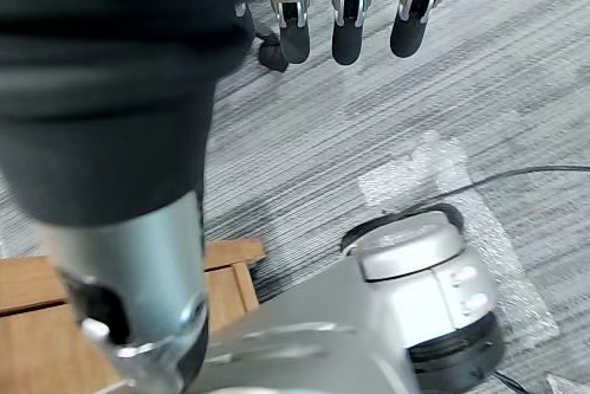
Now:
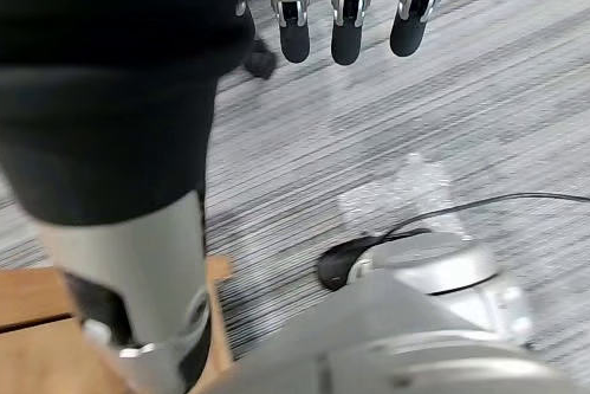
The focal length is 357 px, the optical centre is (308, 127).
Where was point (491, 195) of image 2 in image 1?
[510, 168]
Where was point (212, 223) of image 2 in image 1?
[244, 208]
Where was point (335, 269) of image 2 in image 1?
hidden
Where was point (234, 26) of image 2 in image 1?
on the gripper
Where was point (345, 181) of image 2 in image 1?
[364, 163]
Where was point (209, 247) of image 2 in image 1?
[241, 232]
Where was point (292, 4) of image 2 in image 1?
on the gripper
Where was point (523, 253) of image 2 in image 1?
[544, 224]
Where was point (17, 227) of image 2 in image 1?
hidden
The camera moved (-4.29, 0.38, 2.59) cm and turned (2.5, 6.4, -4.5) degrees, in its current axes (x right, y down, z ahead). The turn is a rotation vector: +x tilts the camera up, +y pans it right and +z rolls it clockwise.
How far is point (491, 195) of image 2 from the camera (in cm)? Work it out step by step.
In image 1: (510, 168)
Lens distortion: small
With the camera's turn undone = (510, 168) rotated by (-2.5, -6.4, 4.5) degrees = (457, 195)
Disparity in x = 457 − 491 = -34 px
Pixels from centre = 457 − 308 = 149 px
Depth = (focal length × move right − pixels from centre × move ahead) ÷ disparity = (357 × (-4.29) − 149 × 2.59) ÷ (-34) = (-1531.53 − 385.91) ÷ (-34) = -1917.44 ÷ (-34) = 56.4 cm
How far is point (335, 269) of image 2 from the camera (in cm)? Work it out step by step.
In image 1: hidden, so can't triangulate
Depth by eye ≈ 55.6 cm
